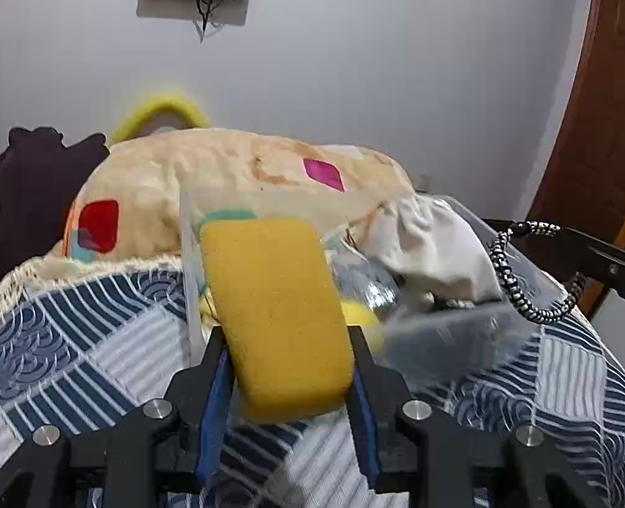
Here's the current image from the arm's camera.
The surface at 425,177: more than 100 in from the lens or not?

No.

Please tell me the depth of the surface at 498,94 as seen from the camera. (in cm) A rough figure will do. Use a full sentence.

From the lens, the surface at 498,94 is about 170 cm away.

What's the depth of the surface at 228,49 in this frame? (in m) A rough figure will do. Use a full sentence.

From where the picture was taken, the surface at 228,49 is about 1.26 m away.

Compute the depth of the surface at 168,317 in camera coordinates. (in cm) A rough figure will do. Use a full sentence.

Seen from the camera, the surface at 168,317 lies at a depth of 26 cm.

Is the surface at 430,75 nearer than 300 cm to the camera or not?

Yes.

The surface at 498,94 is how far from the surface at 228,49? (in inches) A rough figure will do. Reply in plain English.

Straight-line distance, the surface at 228,49 to the surface at 498,94: 54 in.

